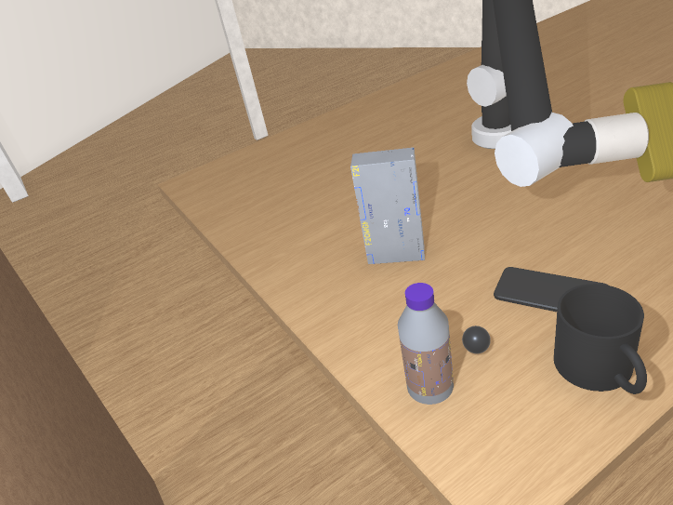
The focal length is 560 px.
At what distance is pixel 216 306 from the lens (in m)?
2.231

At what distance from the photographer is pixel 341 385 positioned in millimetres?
711

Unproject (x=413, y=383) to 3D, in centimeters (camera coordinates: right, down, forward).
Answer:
(8.9, 15.1, 64.9)

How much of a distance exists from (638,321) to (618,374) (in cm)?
6.2

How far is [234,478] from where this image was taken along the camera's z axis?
160.3cm

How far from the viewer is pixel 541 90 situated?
0.774 meters

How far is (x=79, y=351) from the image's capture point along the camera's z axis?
2162 mm

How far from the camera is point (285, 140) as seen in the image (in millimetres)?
1316

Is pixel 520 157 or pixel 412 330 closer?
pixel 412 330

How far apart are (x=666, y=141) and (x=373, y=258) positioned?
437 mm

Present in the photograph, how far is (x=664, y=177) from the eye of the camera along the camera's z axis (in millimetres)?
749

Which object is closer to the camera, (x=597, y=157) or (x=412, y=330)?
(x=412, y=330)

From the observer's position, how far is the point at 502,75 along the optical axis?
3.391ft

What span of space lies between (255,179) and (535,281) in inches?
25.14

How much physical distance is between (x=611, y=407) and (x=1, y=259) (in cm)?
106.6

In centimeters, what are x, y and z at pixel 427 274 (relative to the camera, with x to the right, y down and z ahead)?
(13.7, 3.4, 84.6)

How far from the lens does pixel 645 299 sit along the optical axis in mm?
730

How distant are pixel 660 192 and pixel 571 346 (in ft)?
1.447

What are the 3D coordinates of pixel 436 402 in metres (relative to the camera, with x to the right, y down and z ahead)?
(0.117, 0.175, 0.657)

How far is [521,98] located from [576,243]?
0.236m
